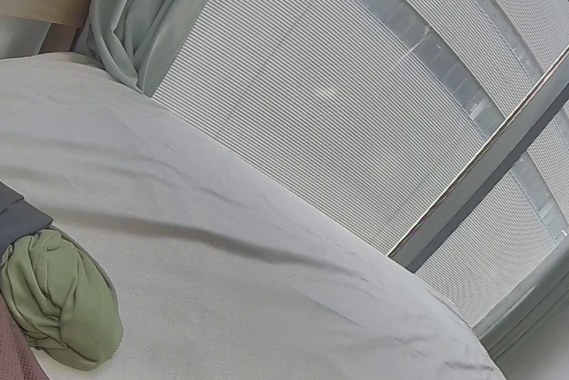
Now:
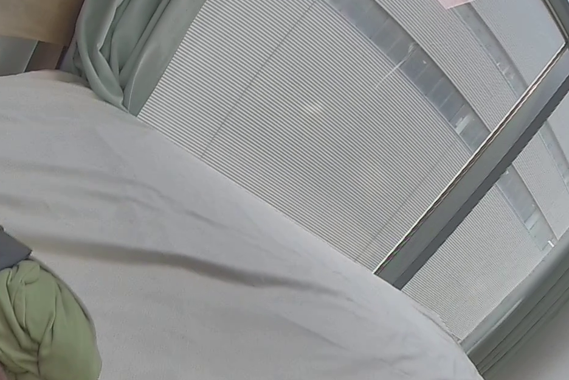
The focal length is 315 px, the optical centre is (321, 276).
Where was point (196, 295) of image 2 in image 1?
[215, 268]
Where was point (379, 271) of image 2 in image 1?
[392, 255]
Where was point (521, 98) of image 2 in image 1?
[536, 84]
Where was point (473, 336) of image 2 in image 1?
[485, 322]
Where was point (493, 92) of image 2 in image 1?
[508, 78]
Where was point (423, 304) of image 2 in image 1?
[436, 288]
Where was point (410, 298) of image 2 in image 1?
[423, 281]
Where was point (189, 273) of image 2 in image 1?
[207, 248]
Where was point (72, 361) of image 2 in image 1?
[93, 327]
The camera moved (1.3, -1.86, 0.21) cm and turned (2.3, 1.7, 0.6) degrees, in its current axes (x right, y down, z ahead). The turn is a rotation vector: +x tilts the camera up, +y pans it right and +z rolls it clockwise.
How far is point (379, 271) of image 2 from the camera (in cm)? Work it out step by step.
In image 1: (392, 255)
Lens distortion: small
Corrected for the turn = (392, 255) rotated by (-2.3, -1.7, -0.6) degrees = (382, 267)
Shift in y = 267 − 271 = -4 px, too small to triangulate
Depth ≈ 156.9 cm
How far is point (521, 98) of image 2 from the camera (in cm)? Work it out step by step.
In image 1: (536, 84)
Lens distortion: too large to triangulate
Depth ≈ 127.0 cm
